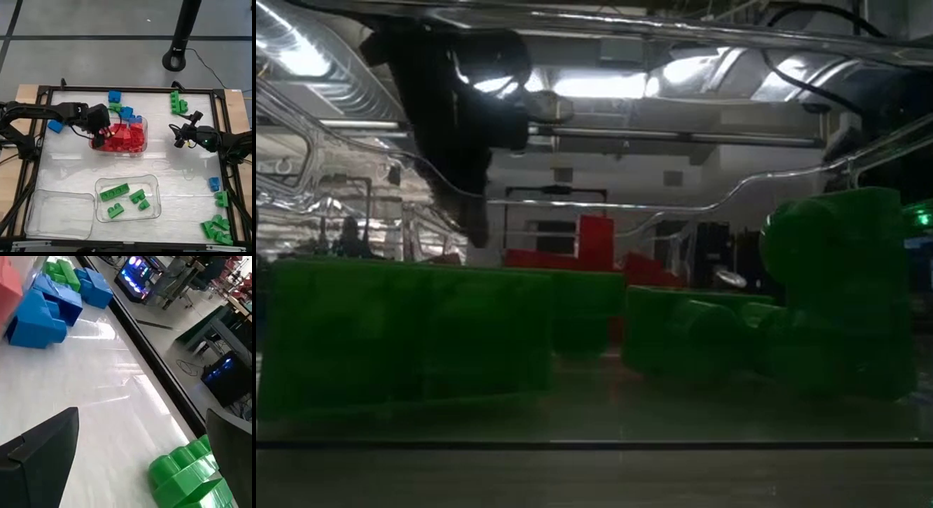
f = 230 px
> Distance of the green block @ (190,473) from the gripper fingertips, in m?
Approximately 0.133m
